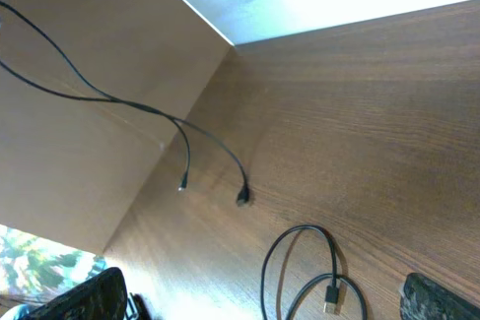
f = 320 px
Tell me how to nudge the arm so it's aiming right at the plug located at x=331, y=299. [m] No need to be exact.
Right 0.08 meters, then down 0.24 meters.
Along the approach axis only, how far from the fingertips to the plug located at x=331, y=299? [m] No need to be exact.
0.22 meters.
